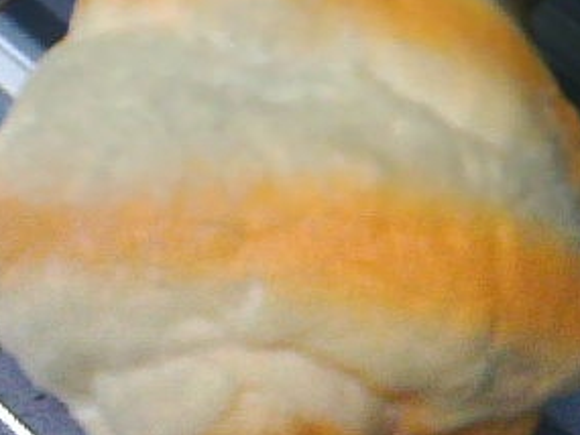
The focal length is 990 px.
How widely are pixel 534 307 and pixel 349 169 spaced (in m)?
0.026

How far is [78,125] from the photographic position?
0.386 feet

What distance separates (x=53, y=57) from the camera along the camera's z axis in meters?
0.130

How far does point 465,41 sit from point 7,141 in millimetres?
57

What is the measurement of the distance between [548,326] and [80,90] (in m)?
0.062

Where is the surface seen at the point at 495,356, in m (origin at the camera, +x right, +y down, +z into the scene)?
(0.023, 0.015, 0.109)

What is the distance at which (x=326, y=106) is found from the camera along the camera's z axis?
0.382 ft

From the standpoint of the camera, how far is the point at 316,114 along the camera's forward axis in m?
0.115

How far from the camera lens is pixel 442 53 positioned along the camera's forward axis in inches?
4.79

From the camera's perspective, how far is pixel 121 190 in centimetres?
11.0

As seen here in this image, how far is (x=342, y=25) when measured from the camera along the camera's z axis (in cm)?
12.2

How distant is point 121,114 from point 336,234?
0.030m

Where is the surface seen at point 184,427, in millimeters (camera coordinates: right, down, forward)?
(-11, 22, 102)

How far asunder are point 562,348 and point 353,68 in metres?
0.041

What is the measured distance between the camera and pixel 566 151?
0.125m

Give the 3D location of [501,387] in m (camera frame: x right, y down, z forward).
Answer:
(0.024, 0.019, 0.112)

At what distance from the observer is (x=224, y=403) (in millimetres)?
102

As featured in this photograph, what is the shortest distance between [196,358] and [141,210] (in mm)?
17
